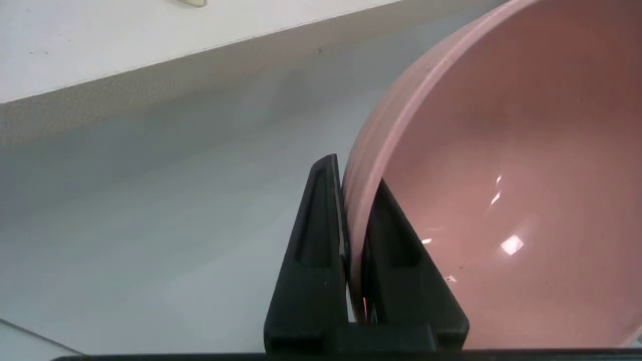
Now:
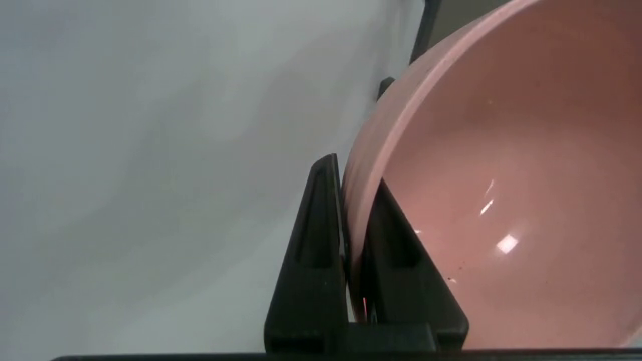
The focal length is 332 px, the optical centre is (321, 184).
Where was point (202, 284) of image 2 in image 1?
[271, 272]
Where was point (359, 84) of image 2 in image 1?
hidden
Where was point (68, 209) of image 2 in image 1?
[232, 224]
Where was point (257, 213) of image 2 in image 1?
hidden
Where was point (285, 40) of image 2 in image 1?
[343, 145]
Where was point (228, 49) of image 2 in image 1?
[316, 153]
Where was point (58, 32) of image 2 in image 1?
[257, 158]
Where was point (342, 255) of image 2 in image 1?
on the gripper
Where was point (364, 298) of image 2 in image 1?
on the gripper
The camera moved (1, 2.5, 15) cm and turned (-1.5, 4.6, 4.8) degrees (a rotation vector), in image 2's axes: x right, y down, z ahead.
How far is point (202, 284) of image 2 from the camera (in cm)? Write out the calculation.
In image 1: (271, 272)
Lens distortion: small
Corrected for the turn = (271, 272) rotated by (1.5, -4.6, -4.8) degrees = (251, 269)
Parallax in x = 251 - 202 = 49 px
Pixels from centre = 251 - 321 = -70 px
Depth = (focal length * move right - pixels from centre * move ahead) / parallax = (332 * 1 - (-70) * 15) / 49 = (332 - (-1050)) / 49 = 1382 / 49 = 28.2 cm
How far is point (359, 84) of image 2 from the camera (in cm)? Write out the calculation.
In image 1: hidden, so can't triangulate
Estimated depth: about 23.8 cm
